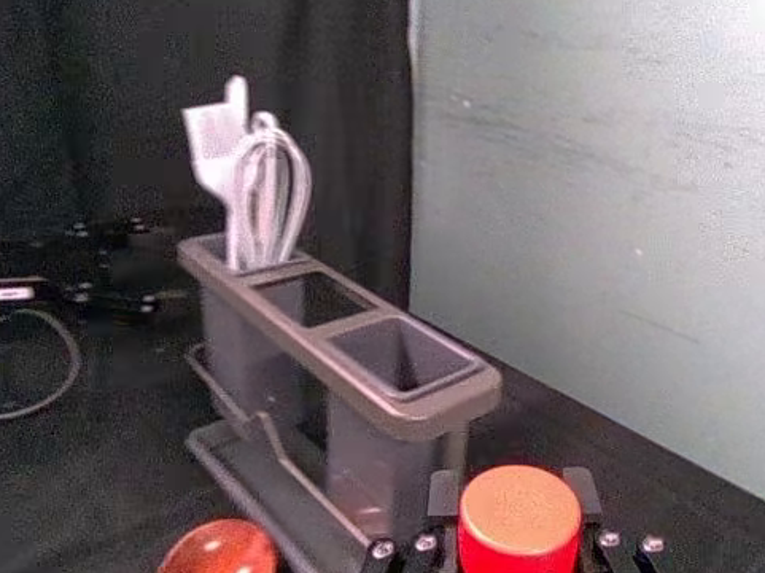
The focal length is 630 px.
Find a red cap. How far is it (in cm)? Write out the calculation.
Pixel: (517, 540)
Edges: (458, 542), (581, 542)
Size in the image = 581 - 458 = 123 px
Actual size ≈ 2.5 cm
Distance from the camera = focal length * actual size / size in the image = 630 * 2.5 / 123 = 12.8 cm
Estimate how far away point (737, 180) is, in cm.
70.8
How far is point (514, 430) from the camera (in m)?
0.519
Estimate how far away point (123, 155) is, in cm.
84.4
